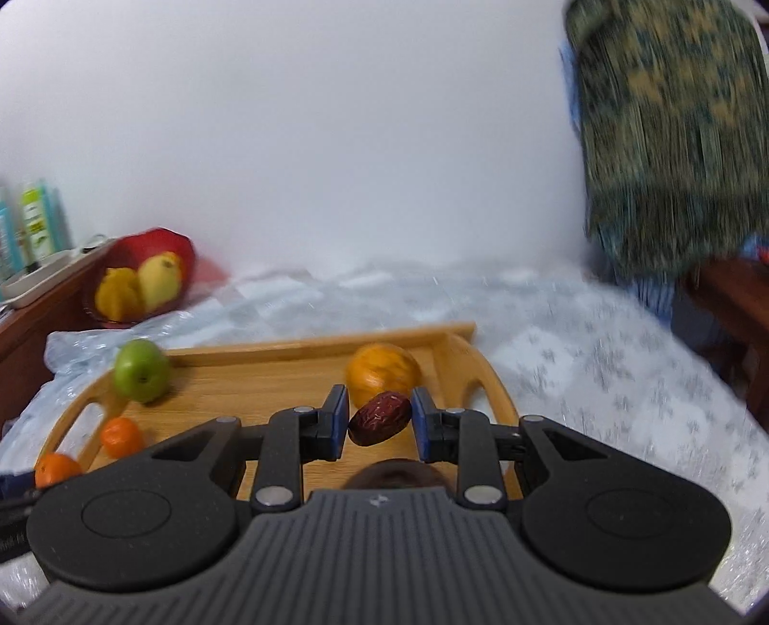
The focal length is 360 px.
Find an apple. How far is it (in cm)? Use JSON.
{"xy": [142, 368], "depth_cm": 26.1}
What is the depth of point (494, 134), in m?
0.540
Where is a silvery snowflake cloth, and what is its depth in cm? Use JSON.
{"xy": [577, 355], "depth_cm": 30.4}
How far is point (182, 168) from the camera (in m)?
0.563
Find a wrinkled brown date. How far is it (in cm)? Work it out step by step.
Pixel: (385, 415)
Opposite edges: (351, 440), (407, 398)
Span in the image = sqrt((407 - 351)^2 + (440 - 398)^2) = 70 px
True span: about 2.7 cm
Distance from the camera = focal length * true span / span in the image = 360 * 2.7 / 70 = 13.9 cm
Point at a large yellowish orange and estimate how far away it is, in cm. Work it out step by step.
Pixel: (380, 368)
Opposite edges: (345, 380), (417, 363)
Span in the image = sqrt((417 - 345)^2 + (380 - 363)^2) = 74 px
True span: about 5.0 cm
Distance from the camera = focal length * true span / span in the image = 360 * 5.0 / 74 = 24.3 cm
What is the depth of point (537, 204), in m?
0.592
